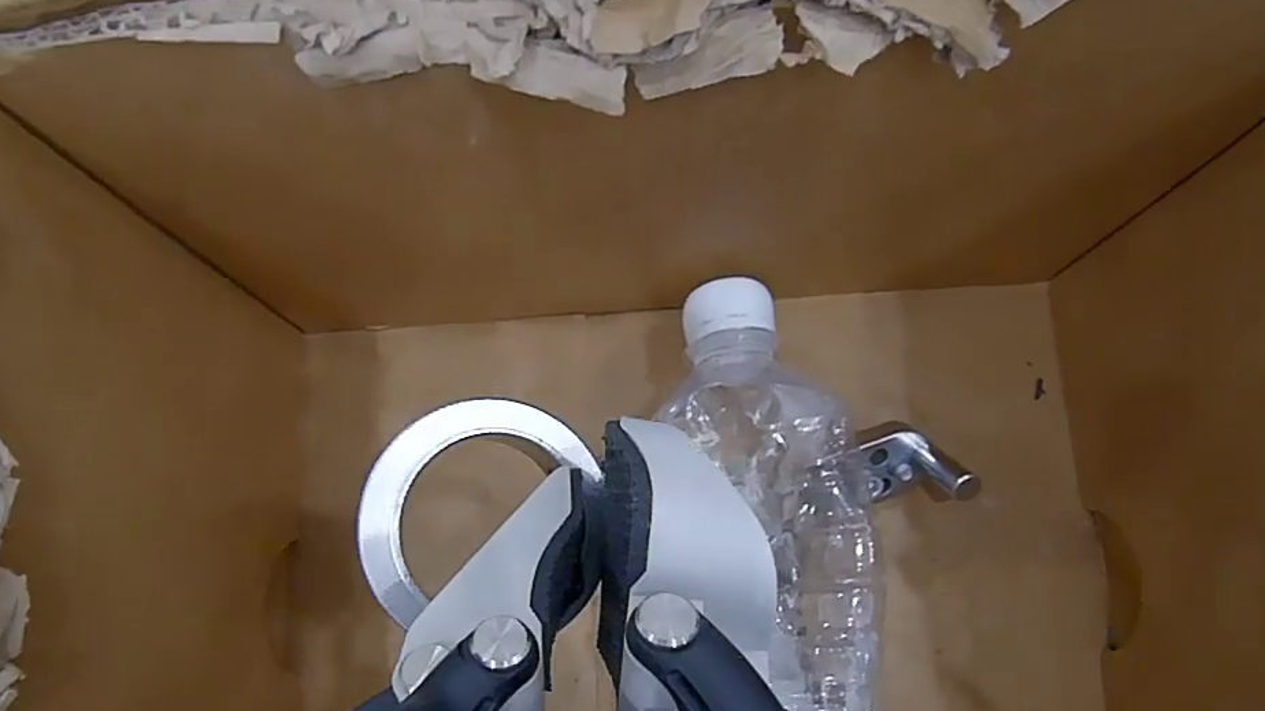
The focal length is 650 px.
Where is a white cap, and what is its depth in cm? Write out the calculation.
Location: (738, 302)
Opposite edges: (682, 318), (773, 299)
Size in pixels = sqrt((773 - 682)**2 + (318 - 299)**2) = 93 px
Actual size ~ 3.1 cm
Depth = focal length * actual size / size in pixels = 650 * 3.1 / 93 = 21.7 cm
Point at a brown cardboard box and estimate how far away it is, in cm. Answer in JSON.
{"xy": [1037, 292], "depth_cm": 25.3}
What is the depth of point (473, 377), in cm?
26.8
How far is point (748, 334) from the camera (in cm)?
21.3
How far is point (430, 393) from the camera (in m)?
0.268
